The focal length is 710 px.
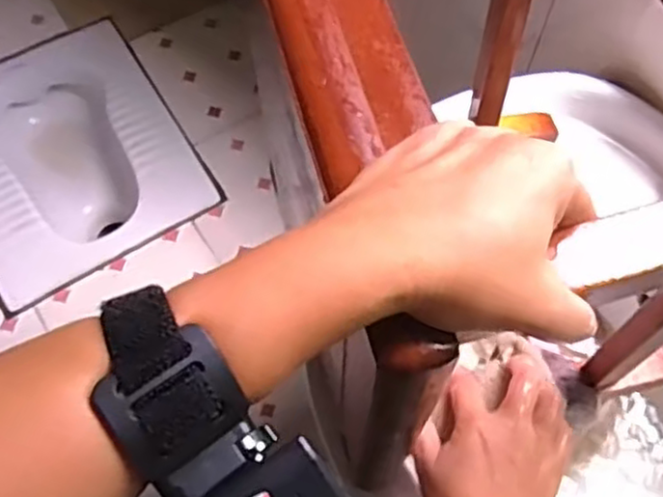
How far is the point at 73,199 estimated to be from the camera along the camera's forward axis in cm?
149.7

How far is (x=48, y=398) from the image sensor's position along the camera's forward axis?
0.208 m

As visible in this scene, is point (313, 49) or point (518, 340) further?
point (518, 340)

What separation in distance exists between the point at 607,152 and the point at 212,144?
0.894 m

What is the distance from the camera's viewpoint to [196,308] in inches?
8.67

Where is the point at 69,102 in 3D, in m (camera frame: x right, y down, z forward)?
(-0.528, -0.299, 1.475)

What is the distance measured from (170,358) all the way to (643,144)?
61.3 centimetres

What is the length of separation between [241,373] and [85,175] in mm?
1377

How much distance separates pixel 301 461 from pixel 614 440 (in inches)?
21.31

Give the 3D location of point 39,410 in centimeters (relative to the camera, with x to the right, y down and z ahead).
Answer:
(-7.9, 4.4, 20.5)

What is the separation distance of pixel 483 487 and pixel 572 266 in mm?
192

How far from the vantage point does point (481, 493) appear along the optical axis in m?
0.458

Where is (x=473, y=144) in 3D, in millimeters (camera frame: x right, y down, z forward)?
(56, -41, 275)

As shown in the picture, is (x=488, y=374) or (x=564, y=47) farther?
(x=564, y=47)

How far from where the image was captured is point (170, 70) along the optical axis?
149.0cm

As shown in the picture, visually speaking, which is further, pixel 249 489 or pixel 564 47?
pixel 564 47

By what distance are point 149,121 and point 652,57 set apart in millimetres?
1027

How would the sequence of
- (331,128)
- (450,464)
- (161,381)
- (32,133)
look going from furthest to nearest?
(32,133)
(450,464)
(331,128)
(161,381)

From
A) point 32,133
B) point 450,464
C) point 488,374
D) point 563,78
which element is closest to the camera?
point 450,464

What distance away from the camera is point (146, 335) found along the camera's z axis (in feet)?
0.704

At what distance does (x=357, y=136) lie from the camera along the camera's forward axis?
30.9 cm

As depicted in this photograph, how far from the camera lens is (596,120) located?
2.306ft

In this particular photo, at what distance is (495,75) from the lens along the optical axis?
59.5 centimetres
